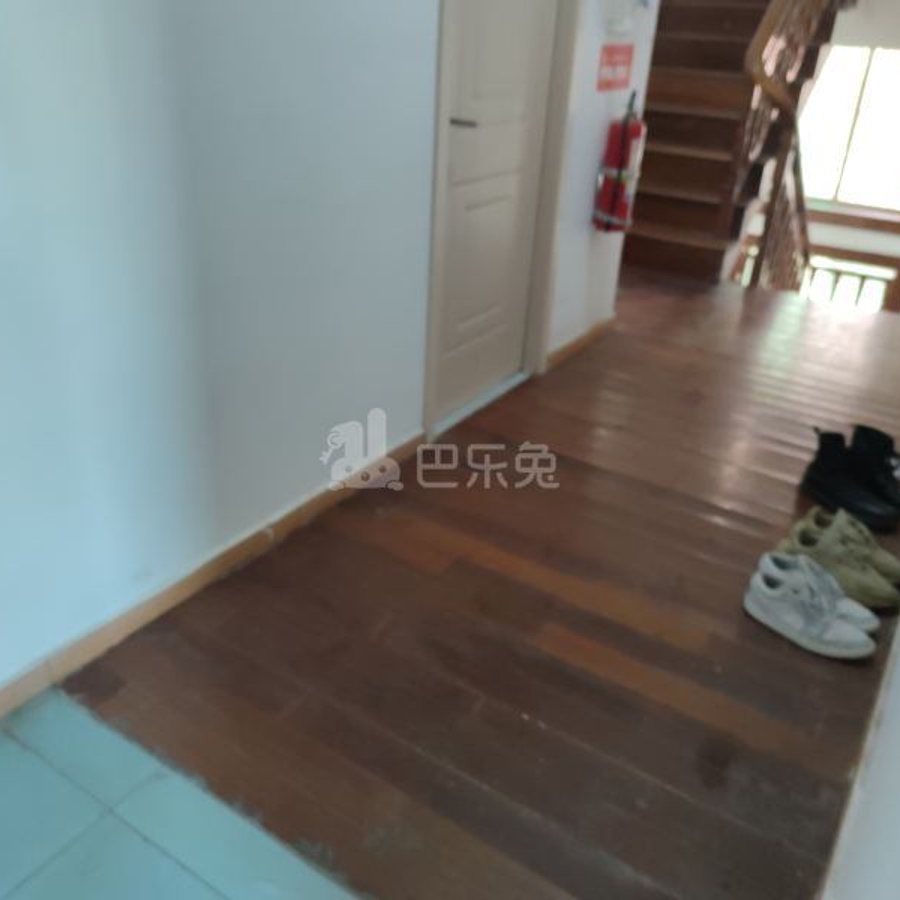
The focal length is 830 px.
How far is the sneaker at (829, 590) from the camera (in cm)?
202.5
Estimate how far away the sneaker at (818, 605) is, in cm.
194.7
